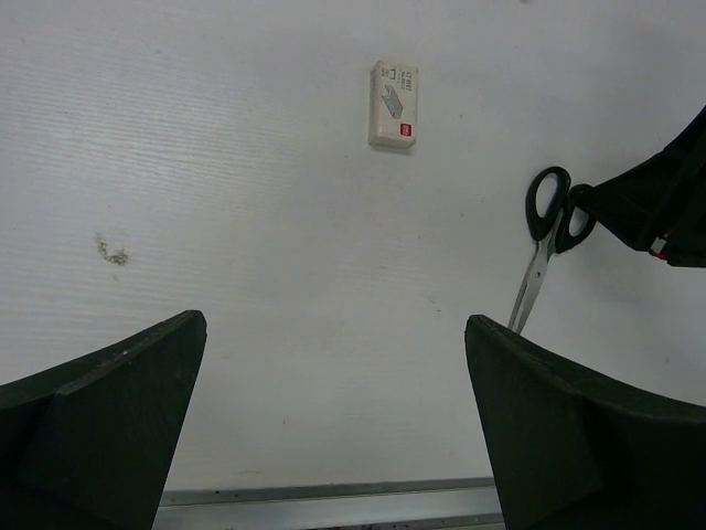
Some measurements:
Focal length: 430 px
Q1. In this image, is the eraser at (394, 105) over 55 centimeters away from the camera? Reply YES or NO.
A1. NO

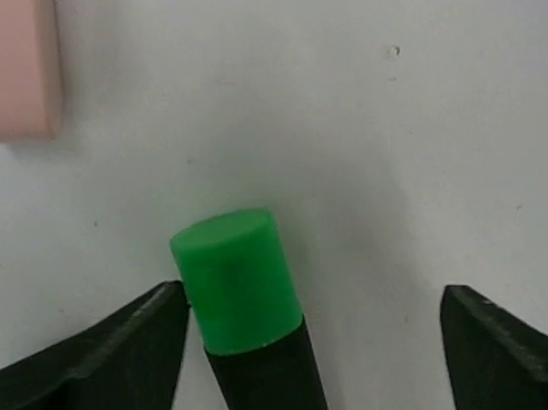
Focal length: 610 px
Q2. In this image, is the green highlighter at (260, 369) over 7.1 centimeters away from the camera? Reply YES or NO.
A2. YES

